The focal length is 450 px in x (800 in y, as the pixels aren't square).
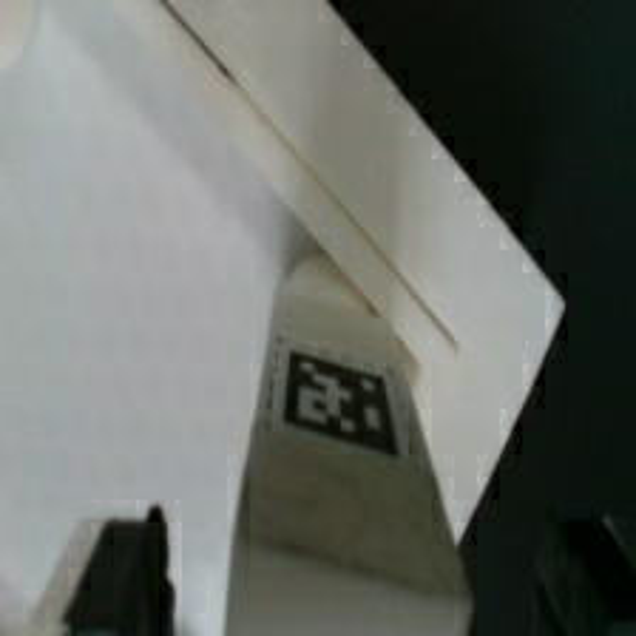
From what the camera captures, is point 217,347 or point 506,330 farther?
point 217,347

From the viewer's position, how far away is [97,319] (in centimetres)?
14.3

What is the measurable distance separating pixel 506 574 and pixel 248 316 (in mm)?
104

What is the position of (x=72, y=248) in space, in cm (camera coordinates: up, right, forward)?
(1.1, -7.7, 13.9)

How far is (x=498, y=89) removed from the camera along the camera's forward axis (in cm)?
13.4

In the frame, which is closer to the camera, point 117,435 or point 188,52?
point 188,52

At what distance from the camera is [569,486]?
0.507 ft

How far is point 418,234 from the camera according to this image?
0.112 meters

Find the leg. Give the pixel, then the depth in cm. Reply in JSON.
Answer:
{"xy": [342, 427], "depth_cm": 7.7}

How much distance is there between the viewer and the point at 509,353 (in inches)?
4.64

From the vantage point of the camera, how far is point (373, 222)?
11.2cm

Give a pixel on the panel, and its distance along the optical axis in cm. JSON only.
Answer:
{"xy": [143, 256], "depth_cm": 14.0}

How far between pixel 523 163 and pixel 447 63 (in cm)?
2.9

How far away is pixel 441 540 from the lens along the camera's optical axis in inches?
2.50

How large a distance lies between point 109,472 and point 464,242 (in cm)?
12.1

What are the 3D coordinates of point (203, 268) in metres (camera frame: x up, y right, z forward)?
(0.008, -0.038, 0.141)

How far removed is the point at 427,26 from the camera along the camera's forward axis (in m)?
0.131

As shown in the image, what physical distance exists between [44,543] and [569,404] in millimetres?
181
